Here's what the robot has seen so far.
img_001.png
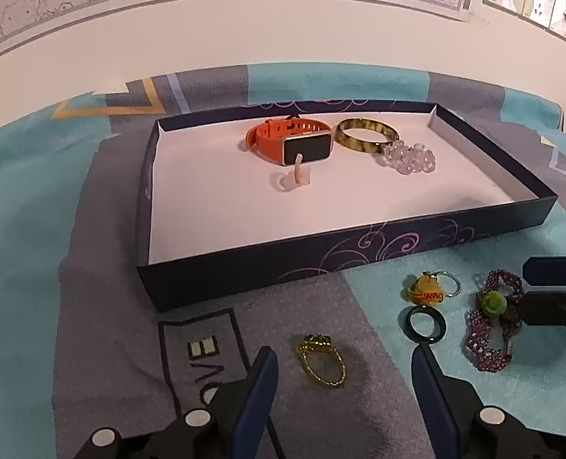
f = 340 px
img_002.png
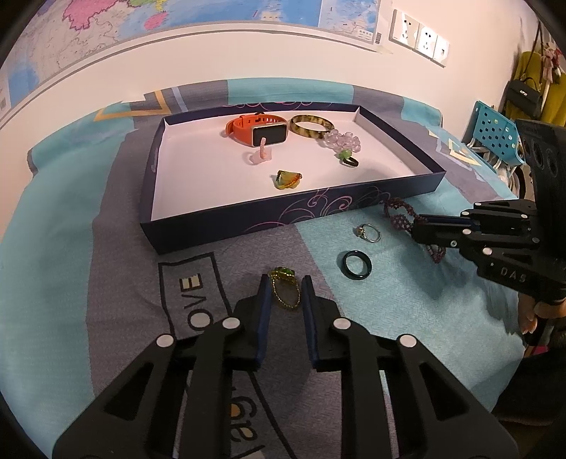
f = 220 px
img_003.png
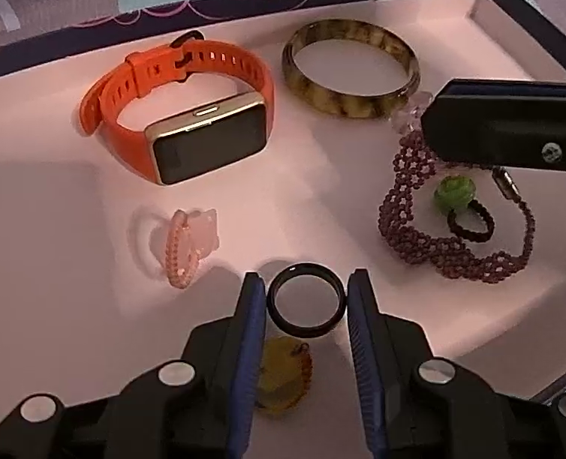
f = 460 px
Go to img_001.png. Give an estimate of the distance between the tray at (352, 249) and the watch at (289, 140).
Roughly 11.6 cm.

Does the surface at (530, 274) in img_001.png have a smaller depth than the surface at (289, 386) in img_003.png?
Nope.

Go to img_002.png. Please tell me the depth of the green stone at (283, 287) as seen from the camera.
Roughly 12.9 cm.

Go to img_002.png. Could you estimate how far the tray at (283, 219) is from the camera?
Roughly 15.3 cm.

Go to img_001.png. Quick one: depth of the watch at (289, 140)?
Roughly 25.1 cm.

